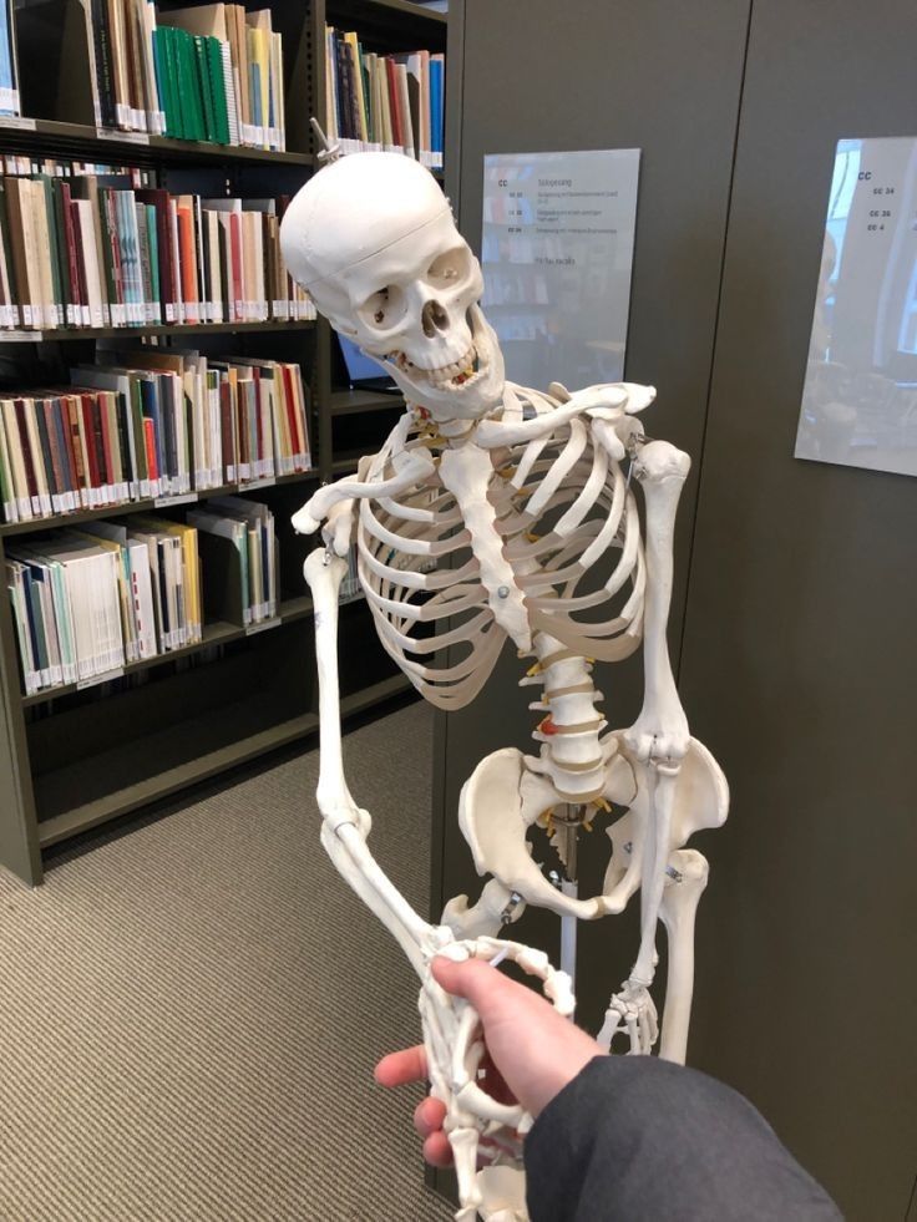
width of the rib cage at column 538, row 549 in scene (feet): 0.9
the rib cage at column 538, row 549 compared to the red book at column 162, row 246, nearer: rib cage
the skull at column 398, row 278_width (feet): 0.4
